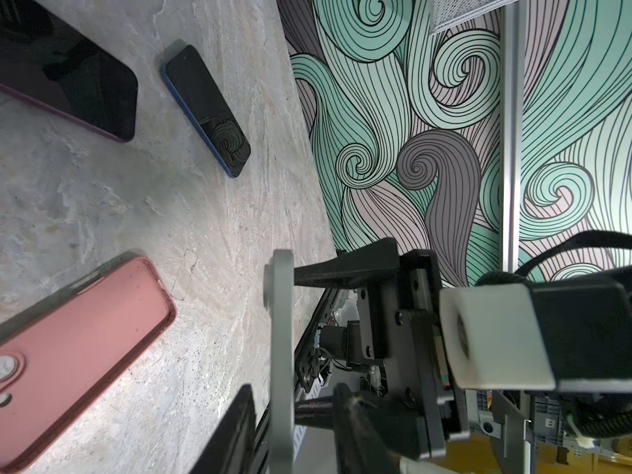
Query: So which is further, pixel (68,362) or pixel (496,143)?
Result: pixel (496,143)
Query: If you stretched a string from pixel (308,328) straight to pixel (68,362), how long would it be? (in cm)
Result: 41.3
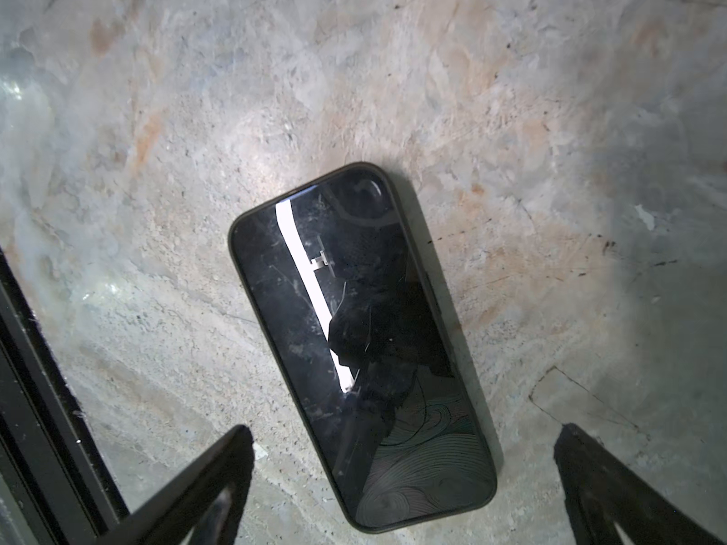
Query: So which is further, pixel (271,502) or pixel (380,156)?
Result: pixel (271,502)
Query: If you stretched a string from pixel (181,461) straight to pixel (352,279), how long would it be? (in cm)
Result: 13.5
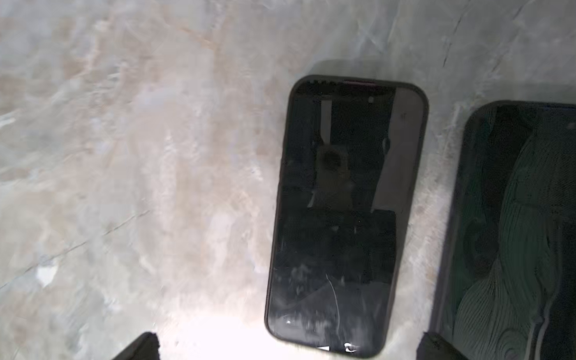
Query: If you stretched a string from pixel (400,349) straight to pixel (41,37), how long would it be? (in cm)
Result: 30.3
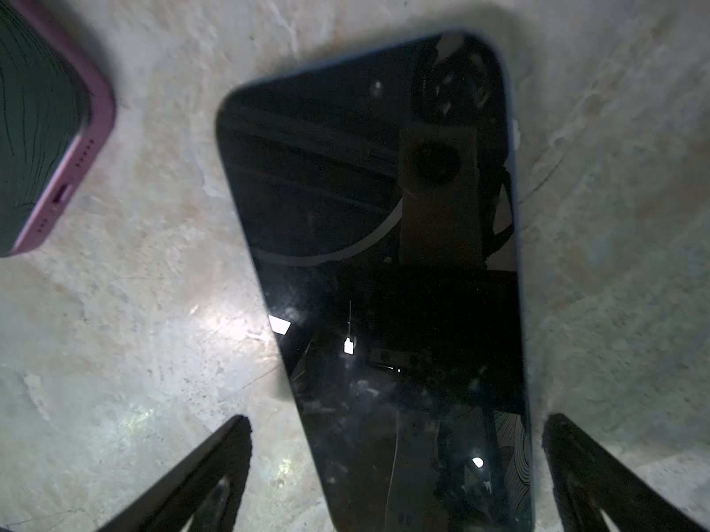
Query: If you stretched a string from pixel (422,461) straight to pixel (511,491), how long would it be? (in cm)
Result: 2.9
